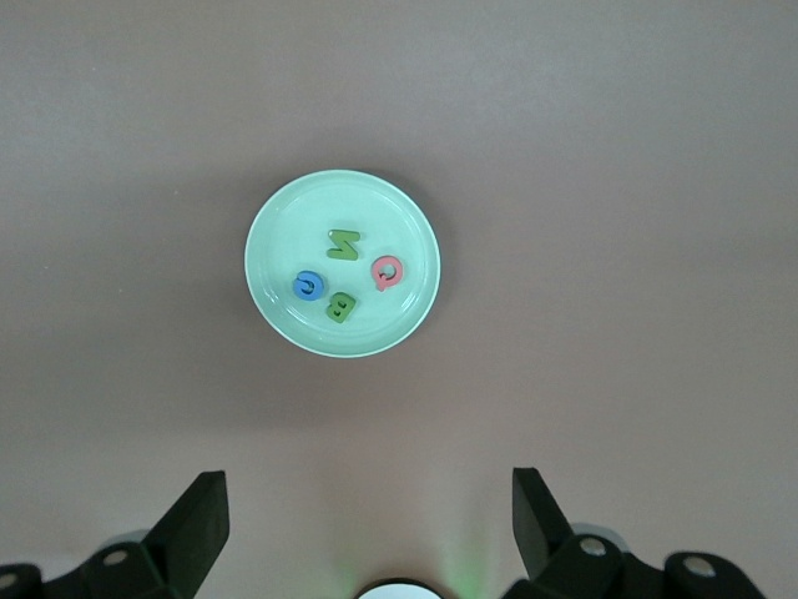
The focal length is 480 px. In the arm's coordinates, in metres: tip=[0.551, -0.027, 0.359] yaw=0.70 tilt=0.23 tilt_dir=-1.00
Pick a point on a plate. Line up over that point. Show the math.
Plate: pixel (342, 256)
Spot straight below the gripper: (397, 242)
Error right in the picture: about -0.058 m
Error up in the picture: about -0.014 m
Picture right, in the arm's axes = (cos(yaw), sin(yaw)) = (cos(0.70), sin(0.70)) = (0.765, 0.644)
Picture up, in the arm's axes = (-sin(yaw), cos(yaw)) = (-0.644, 0.765)
Move = error right * picture right + error up * picture up = -0.058 * (0.765, 0.644) + (-0.014) * (-0.644, 0.765) = (-0.035, -0.048) m
Goal = tip + move = (0.551, -0.027) + (-0.035, -0.048) = (0.516, -0.075) m
Length of the move = sqrt((-0.035)^2 + (-0.048)^2) = 0.059 m
Lined up before moving (within 0.02 m)? 0.059 >= 0.02, so no
